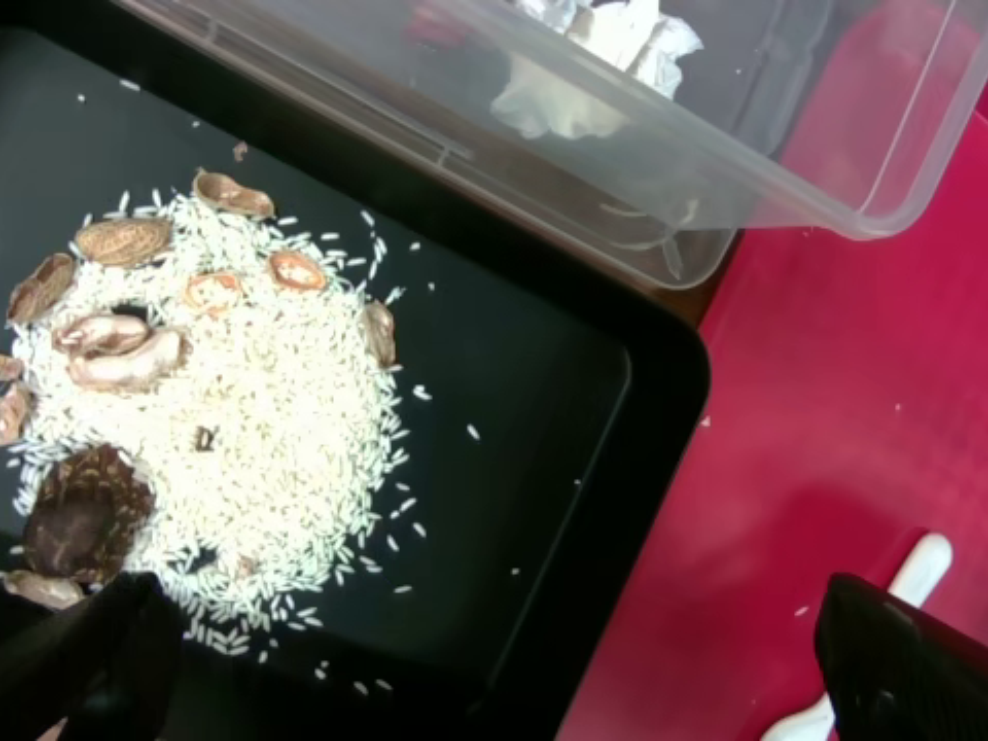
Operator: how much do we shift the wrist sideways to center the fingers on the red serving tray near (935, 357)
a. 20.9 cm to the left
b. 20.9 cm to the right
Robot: b
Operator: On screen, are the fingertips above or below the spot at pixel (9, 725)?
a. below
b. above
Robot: b
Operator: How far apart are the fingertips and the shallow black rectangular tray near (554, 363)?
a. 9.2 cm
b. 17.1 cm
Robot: b
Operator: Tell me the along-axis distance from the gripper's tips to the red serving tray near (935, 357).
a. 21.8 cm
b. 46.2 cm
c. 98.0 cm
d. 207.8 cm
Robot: a
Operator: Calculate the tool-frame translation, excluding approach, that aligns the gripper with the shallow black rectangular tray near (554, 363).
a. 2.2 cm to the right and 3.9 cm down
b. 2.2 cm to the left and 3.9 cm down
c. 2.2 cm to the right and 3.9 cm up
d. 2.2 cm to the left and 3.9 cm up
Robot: a
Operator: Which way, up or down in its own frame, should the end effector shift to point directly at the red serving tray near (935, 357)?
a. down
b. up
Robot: a
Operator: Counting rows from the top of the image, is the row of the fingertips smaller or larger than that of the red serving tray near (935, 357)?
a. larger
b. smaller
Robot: a
